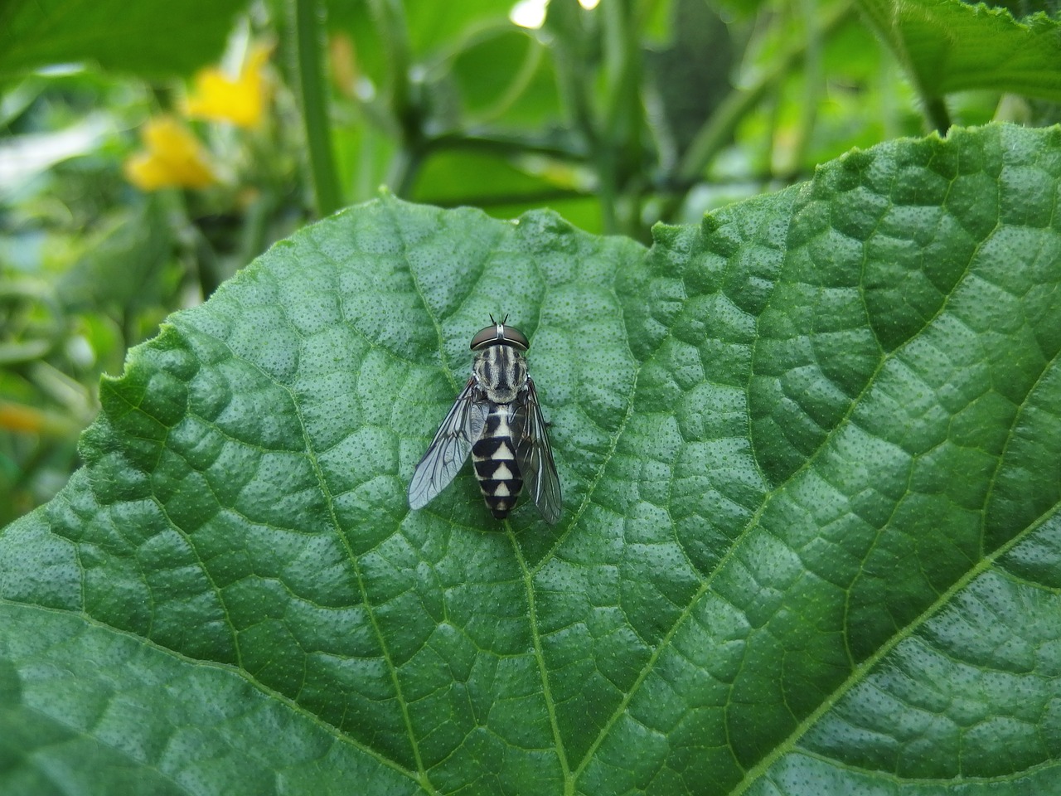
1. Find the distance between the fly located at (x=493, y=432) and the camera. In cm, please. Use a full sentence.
The camera is separated from the fly located at (x=493, y=432) by 15.1 cm.
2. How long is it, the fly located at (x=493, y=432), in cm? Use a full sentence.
Measured end to end, the fly located at (x=493, y=432) is approximately 2.0 cm.
